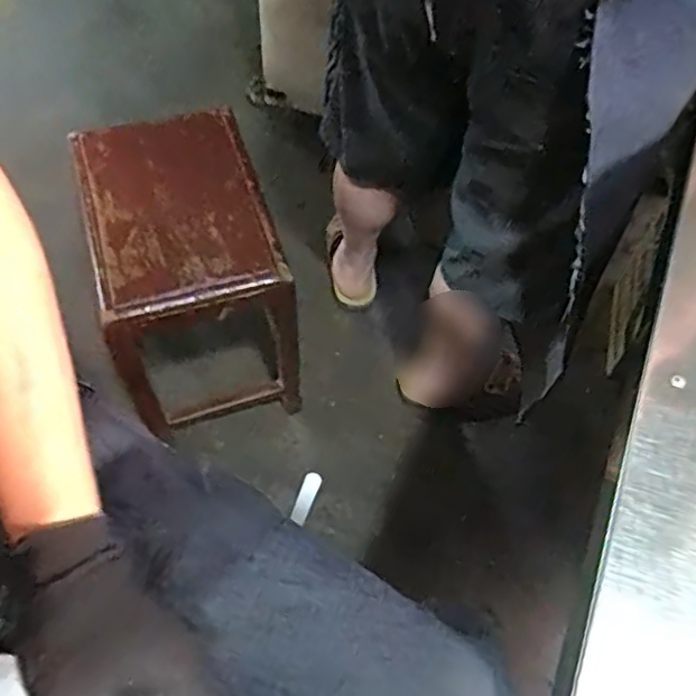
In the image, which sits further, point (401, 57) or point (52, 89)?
point (52, 89)

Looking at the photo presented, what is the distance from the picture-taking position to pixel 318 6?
4.208 feet

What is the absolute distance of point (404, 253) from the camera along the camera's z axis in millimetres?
1296

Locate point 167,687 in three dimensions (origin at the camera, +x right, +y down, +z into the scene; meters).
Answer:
(-0.088, 0.166, 0.344)

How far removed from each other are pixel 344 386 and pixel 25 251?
89.0 cm

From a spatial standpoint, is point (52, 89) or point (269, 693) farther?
point (52, 89)

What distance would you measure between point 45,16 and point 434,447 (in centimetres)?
166.2

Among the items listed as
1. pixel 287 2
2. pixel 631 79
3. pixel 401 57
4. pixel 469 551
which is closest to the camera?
pixel 631 79

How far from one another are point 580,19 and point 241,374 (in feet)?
2.863

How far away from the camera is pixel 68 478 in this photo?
1.211 ft

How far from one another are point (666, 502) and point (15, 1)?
2.212m

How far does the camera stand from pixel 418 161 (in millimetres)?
838

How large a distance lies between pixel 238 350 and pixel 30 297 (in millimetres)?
874

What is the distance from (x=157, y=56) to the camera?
194.1 cm

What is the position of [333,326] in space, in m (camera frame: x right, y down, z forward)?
(-0.029, -0.043, 1.381)

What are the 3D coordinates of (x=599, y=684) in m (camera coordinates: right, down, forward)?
(0.135, 0.180, 0.366)

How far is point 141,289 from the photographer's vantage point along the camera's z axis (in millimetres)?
851

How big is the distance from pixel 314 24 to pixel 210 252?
66.7 cm

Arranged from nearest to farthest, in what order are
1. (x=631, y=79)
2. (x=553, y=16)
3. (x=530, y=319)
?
(x=553, y=16), (x=631, y=79), (x=530, y=319)

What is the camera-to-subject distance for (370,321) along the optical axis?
1.362 m

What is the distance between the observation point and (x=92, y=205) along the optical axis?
36.45 inches

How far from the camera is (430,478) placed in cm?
122.8

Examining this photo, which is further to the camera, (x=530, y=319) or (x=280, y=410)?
(x=280, y=410)
